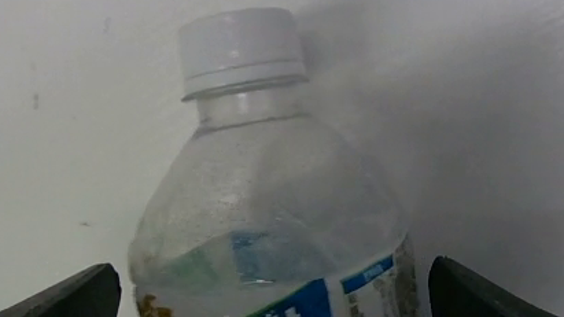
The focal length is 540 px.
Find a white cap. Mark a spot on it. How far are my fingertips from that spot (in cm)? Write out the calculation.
Where the fingertips would meet: at (273, 273), depth ≈ 14.9 cm
White cap: at (244, 47), depth ≈ 12.2 cm
Forward = object depth − fingertip depth = 12.2 − 14.9 = -2.7 cm
Right of the fingertips ≈ -0.5 cm
Down from the fingertips ≈ -5.4 cm
Straight-line distance = √(forward² + right² + down²) = √((-2.7)² + (-0.5)² + (-5.4)²) = 6.1 cm
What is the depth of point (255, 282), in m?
0.11
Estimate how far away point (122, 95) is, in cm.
19.1
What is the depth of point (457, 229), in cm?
15.9
